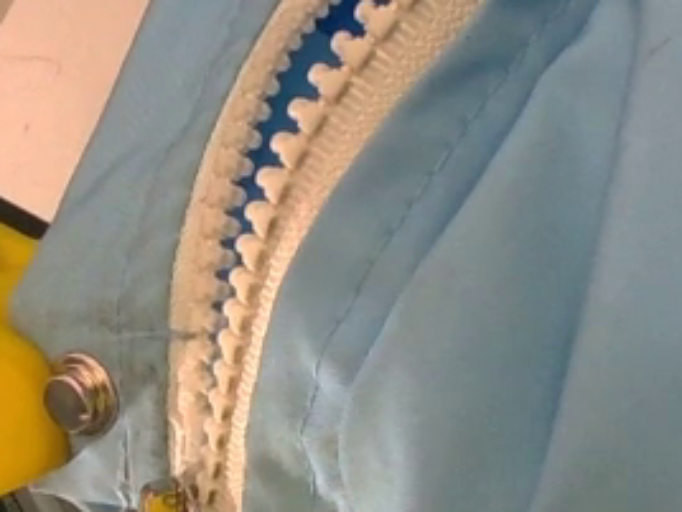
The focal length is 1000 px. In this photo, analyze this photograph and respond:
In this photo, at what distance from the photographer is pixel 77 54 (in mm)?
503

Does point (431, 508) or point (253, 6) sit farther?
point (253, 6)

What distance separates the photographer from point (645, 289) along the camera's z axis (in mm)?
74

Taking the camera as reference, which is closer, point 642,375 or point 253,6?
point 642,375

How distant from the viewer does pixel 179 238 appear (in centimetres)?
10.6

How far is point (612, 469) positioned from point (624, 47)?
34 mm

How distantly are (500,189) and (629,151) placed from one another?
0.011 metres

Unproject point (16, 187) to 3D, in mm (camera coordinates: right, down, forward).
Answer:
(-160, -34, 506)

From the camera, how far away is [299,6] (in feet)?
0.315

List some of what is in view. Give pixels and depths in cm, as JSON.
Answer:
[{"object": "round silver snap button", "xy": [80, 396], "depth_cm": 11.6}]

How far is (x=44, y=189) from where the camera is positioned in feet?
1.594

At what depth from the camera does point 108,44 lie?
0.484m

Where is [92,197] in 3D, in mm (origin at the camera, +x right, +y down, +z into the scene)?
(-29, -7, 119)

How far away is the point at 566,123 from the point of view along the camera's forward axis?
8.0 centimetres

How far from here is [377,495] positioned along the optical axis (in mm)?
80

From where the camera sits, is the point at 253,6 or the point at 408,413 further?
the point at 253,6
